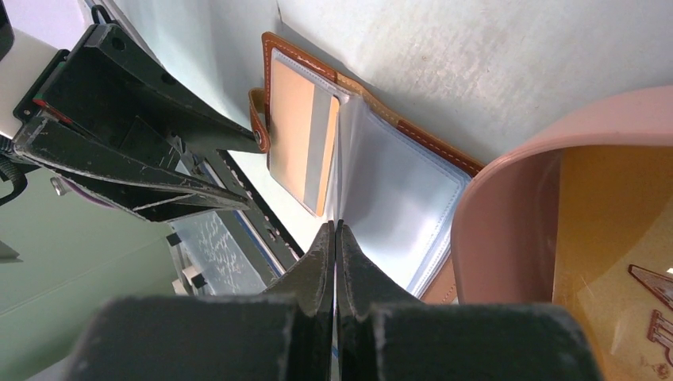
<question>Which is further into the scene, the gold-toned card at (611, 214) or point (382, 100)?
A) point (382, 100)
B) the gold-toned card at (611, 214)</question>
<answer>A</answer>
<question>What distance separates the pink oval tray at (508, 206) from point (269, 257)?
A) 12 in
B) 25 in</question>
<answer>A</answer>
<question>does the pink oval tray at (508, 206) exceed 5.7 in in distance from the camera
A) No
B) Yes</question>
<answer>A</answer>
<question>Quick check: how far is the gold-toned card at (611, 214) from point (552, 45)? No need to be exact.</question>
<answer>2 in.</answer>
<question>Compute the depth of point (552, 45) in camera coordinates.
A) 6 in
B) 9 in
C) 4 in</question>
<answer>C</answer>
<question>At what distance from the camera does point (457, 197) appear?
A) 5 in
B) 1 in
C) 2 in</question>
<answer>A</answer>
<question>Camera-to-point (171, 70) range?
A) 7 in
B) 14 in</question>
<answer>B</answer>
<question>what depth is point (269, 257) at
A) 30 in
B) 14 in</question>
<answer>B</answer>
